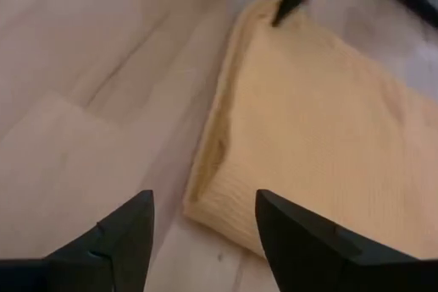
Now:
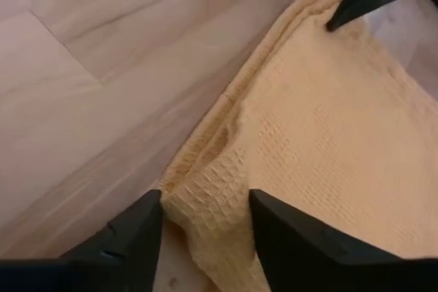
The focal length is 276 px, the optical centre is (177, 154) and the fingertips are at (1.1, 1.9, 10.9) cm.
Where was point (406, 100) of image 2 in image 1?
[348, 66]
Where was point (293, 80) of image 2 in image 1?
[265, 78]
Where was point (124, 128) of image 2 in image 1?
[151, 158]
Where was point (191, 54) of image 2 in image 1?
[179, 81]
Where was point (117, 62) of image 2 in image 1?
[126, 107]
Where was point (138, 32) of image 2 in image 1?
[133, 77]
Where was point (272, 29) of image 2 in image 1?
[235, 39]
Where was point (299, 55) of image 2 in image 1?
[263, 55]
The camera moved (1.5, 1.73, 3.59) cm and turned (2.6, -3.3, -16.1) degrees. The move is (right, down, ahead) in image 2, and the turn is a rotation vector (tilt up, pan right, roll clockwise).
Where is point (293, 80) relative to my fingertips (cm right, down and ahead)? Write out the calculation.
Same point in image 1: (265, 78)
Lens distortion: small
Without the rotation = (265, 78) rotated by (-2.6, 3.3, 16.1) degrees = (298, 119)
Shift in y = 119 - 80 = 39 px
Pixels from centre = 119 - 154 = -35 px
Depth = (focal length × move down - pixels from centre × move ahead) / shift = (276 × 1.73 - (-35) × 3.59) / 39 = (477.48 - (-125.65)) / 39 = 603.13 / 39 = 15.5 cm
Right of the camera = (x - centre x) × depth / focal length = (293 - 177) × 15.5 / 276 = 6.5 cm
Down from the camera = (y - centre y) × depth / focal length = (80 - 154) × 15.5 / 276 = -4.2 cm
Offset = (right, down, depth) - fingertips = (6.5, -4.2, 15.5) - (1.1, 1.9, 10.9) = (5.4, -6.1, 4.6) cm
Between the fingers? no
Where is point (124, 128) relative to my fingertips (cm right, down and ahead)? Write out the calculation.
Same point in image 1: (151, 158)
Lens distortion: small
Without the rotation = (151, 158) rotated by (-2.6, 3.3, 16.1) degrees = (165, 165)
Shift in x = 165 - 124 = 41 px
Pixels from centre = 165 - 177 = -12 px
Depth = (focal length × move right - pixels from centre × move ahead) / shift = (276 × 1.5 - (-12) × 3.59) / 41 = (414 - (-43.08)) / 41 = 457.08 / 41 = 11.1 cm
Right of the camera = (x - centre x) × depth / focal length = (124 - 177) × 11.1 / 276 = -2.1 cm
Down from the camera = (y - centre y) × depth / focal length = (128 - 154) × 11.1 / 276 = -1.0 cm
Offset = (right, down, depth) - fingertips = (-2.1, -1.0, 11.1) - (1.1, 1.9, 10.9) = (-3.2, -2.9, 0.2) cm
Between the fingers? no
